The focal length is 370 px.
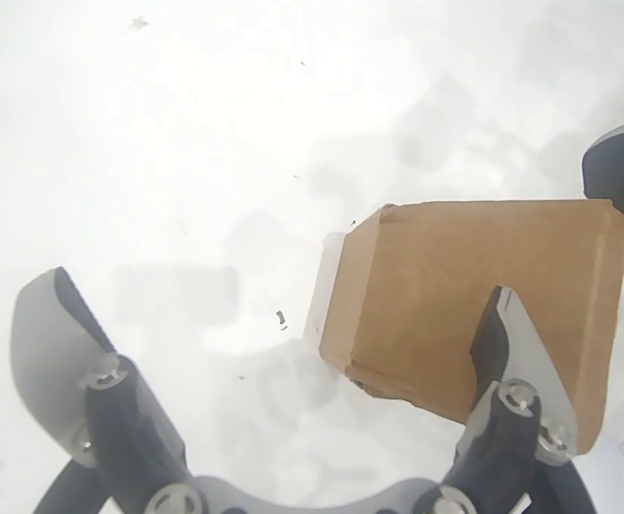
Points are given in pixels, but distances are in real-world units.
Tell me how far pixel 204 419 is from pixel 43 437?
93mm

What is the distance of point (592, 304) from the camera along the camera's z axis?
10.8cm

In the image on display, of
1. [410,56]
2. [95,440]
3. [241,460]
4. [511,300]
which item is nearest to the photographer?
[95,440]

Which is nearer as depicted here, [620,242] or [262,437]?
[620,242]

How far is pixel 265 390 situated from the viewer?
22.2 centimetres

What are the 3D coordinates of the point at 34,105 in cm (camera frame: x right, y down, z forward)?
(-17.1, -9.3, 22.1)

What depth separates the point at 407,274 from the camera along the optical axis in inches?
5.55

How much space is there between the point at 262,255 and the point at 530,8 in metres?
0.28

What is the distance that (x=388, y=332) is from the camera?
0.14 m

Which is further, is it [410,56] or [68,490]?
[410,56]

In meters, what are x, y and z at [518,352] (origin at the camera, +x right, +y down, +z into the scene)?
(0.053, 0.025, 0.092)

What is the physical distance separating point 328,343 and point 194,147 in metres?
0.15

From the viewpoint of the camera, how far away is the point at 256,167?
9.30 inches

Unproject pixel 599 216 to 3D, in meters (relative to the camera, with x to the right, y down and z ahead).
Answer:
(0.091, -0.013, 0.113)

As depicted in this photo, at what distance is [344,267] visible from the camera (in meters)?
0.21

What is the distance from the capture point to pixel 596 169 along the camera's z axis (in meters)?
0.20

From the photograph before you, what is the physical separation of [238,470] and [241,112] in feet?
0.73

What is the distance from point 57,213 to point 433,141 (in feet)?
0.81

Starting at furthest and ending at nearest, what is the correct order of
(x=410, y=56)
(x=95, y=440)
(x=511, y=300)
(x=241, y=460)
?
(x=410, y=56) > (x=241, y=460) > (x=511, y=300) > (x=95, y=440)

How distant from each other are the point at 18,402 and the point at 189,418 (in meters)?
0.10

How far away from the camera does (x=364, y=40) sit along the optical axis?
25.6 cm

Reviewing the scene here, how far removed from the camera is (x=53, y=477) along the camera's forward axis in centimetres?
20.0
